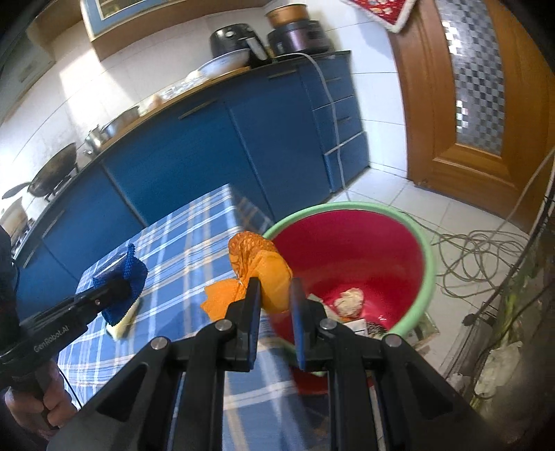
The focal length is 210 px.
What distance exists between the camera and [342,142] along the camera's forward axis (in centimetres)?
105.4

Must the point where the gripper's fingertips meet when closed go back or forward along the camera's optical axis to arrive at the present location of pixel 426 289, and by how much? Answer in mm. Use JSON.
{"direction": "forward", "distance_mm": 39}

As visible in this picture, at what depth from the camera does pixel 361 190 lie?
1.16m

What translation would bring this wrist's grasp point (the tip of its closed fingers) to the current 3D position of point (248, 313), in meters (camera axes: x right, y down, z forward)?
(-0.012, -0.001, -0.045)

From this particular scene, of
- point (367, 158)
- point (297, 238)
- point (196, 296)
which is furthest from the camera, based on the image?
point (367, 158)

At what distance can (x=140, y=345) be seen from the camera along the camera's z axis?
21.9 cm

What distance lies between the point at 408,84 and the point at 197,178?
996mm

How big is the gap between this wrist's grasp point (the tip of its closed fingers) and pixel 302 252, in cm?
25.1

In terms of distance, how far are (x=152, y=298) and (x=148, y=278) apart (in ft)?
0.18

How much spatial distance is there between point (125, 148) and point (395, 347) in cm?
74.7

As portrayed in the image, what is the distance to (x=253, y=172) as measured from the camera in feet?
2.73

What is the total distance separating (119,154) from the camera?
51.0 centimetres

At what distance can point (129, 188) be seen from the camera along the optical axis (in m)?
0.57

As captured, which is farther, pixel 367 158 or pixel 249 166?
pixel 367 158

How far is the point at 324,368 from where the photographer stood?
6.4 centimetres

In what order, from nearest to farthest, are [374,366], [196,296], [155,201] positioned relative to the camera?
[374,366], [196,296], [155,201]

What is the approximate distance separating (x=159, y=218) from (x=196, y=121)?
1.173ft

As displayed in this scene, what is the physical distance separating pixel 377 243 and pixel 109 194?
756 millimetres

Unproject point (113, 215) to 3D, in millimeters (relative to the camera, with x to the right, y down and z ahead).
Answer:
(-546, -48, 568)

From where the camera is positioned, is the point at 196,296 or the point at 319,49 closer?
the point at 196,296

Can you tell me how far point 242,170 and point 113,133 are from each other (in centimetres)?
60.4

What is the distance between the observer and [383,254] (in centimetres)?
32.9

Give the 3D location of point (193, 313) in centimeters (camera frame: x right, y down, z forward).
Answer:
(-10.0, 10.3, 23.4)

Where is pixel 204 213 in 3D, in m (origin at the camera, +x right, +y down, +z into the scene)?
(-0.139, -0.032, 0.406)

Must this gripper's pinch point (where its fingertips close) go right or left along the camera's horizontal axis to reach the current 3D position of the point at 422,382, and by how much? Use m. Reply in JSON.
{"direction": "right", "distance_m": 0.046}

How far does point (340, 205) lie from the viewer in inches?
13.12
